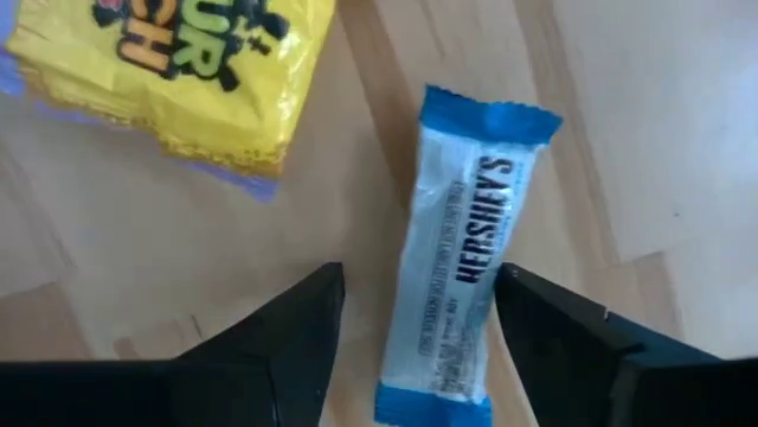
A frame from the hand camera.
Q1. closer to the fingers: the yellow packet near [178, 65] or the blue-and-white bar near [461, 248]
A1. blue-and-white bar

